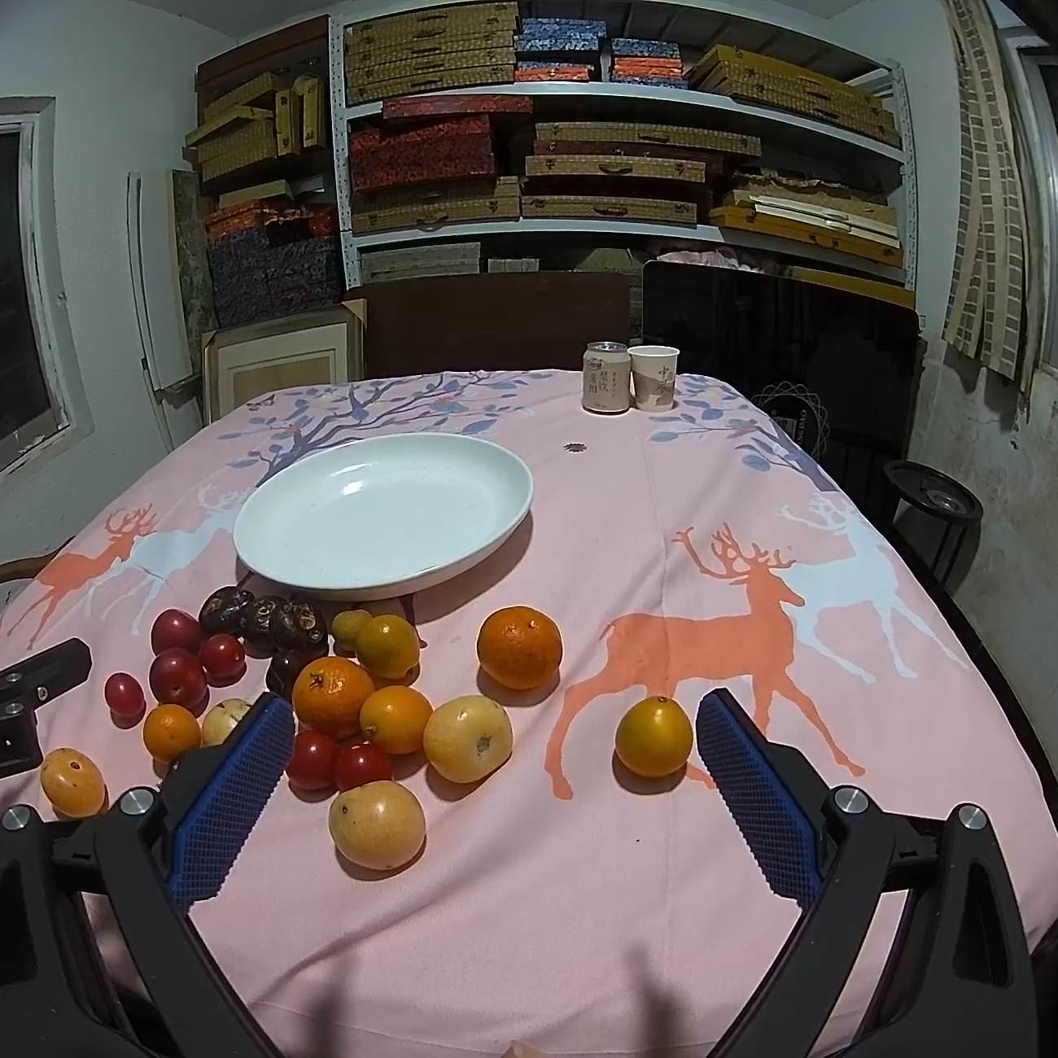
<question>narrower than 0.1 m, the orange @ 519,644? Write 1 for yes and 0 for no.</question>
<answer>1</answer>
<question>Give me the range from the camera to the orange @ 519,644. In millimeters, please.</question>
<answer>Approx. 264 mm</answer>
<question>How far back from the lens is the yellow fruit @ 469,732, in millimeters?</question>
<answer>Approx. 221 mm</answer>
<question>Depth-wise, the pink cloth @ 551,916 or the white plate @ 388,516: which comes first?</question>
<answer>The pink cloth</answer>
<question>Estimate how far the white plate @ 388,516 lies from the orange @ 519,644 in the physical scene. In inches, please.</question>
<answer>Approx. 9 in</answer>
